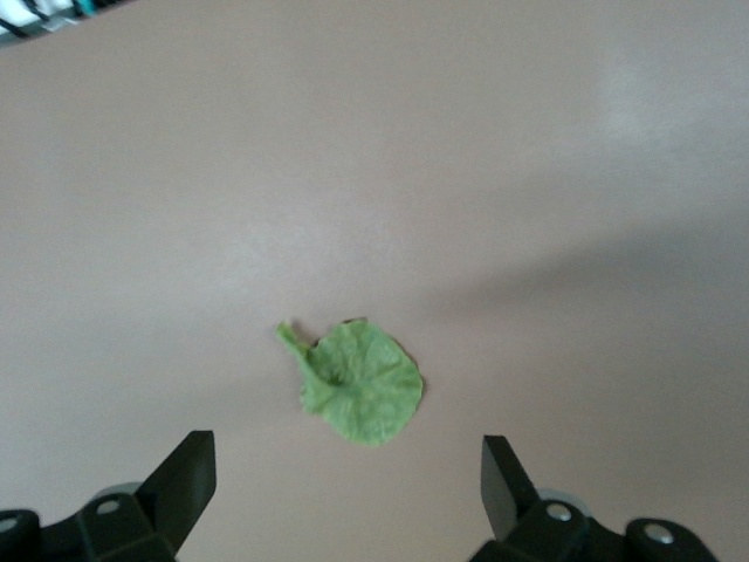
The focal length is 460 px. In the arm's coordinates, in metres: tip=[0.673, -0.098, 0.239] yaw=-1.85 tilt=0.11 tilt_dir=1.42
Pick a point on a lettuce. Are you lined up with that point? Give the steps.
Lettuce: at (359, 382)
Spot straight below the gripper: (398, 327)
Error right in the picture: about -0.035 m
Error up in the picture: about -0.049 m
Picture right, in the arm's axes = (cos(yaw), sin(yaw)) = (cos(-1.85), sin(-1.85)) = (-0.276, -0.961)
Picture up, in the arm's axes = (-sin(yaw), cos(yaw)) = (0.961, -0.276)
Move = error right * picture right + error up * picture up = -0.035 * (-0.276, -0.961) + (-0.049) * (0.961, -0.276) = (-0.037, 0.047) m
New position = tip + move = (0.673, -0.098) + (-0.037, 0.047) = (0.636, -0.051) m
Length of the move = sqrt((-0.037)^2 + 0.047^2) = 0.060 m
Lined up (within 0.02 m)? 0.060 >= 0.02, so no
